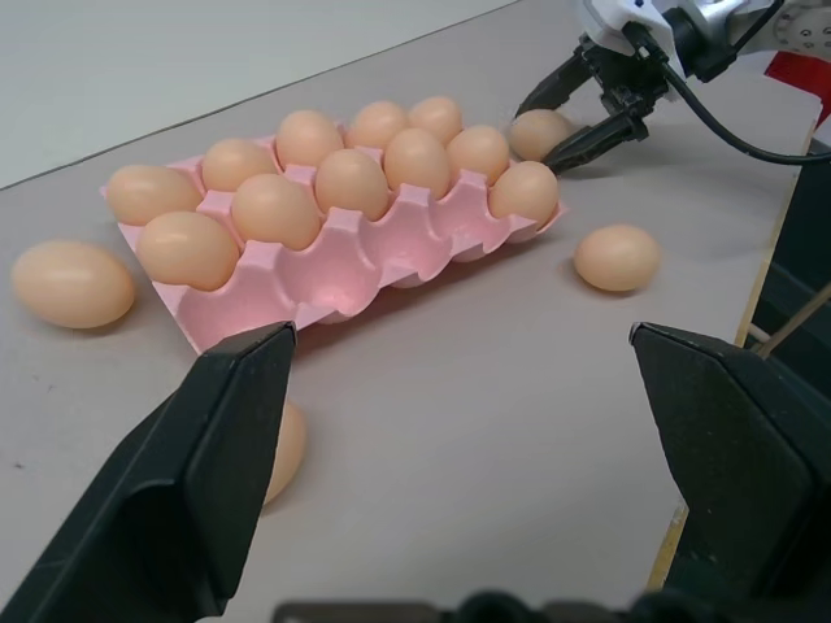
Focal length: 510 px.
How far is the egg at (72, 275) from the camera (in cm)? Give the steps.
Physical size ≈ 3.7 cm
Edges: (72, 242), (72, 327)
Size in the image = 327 − 242 = 85 px
Depth = focal length × physical size / size in the image = 510 × 3.7 / 85 = 22.2 cm
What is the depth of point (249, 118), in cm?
36.8
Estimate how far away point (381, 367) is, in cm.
23.8
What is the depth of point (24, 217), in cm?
26.9
